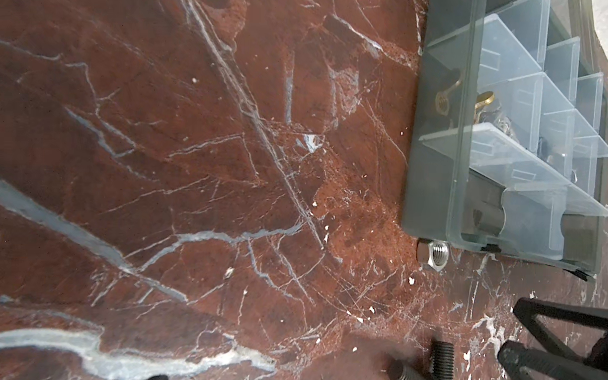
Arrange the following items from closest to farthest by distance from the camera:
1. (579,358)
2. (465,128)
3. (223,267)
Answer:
1. (223,267)
2. (465,128)
3. (579,358)

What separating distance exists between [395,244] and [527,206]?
0.153m

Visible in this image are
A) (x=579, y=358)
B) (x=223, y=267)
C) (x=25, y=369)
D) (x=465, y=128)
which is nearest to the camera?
(x=25, y=369)

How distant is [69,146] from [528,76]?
27.9 centimetres

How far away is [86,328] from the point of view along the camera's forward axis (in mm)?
136

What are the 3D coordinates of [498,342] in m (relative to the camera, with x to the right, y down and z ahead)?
(0.196, 0.143, 0.305)

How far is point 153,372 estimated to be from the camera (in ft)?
0.483

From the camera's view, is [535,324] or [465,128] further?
[535,324]

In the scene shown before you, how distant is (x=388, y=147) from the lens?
226 mm

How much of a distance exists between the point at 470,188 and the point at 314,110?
168mm

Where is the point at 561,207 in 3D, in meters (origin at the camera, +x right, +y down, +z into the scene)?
(0.220, 0.014, 0.257)

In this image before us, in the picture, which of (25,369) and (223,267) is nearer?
(25,369)

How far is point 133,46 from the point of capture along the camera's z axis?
5.80 inches

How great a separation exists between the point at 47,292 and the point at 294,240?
0.103 metres

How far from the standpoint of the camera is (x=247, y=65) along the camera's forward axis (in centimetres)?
17.3

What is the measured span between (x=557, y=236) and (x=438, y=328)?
0.412 ft

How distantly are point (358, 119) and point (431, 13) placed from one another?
0.343 ft

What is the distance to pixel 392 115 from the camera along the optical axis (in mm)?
228

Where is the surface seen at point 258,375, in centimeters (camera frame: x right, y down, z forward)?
(-2.2, 9.0, 17.2)

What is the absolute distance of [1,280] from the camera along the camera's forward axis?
0.409 feet

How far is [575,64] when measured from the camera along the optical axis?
0.275 m

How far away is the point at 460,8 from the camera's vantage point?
0.215 m

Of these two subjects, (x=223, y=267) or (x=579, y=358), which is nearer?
(x=223, y=267)
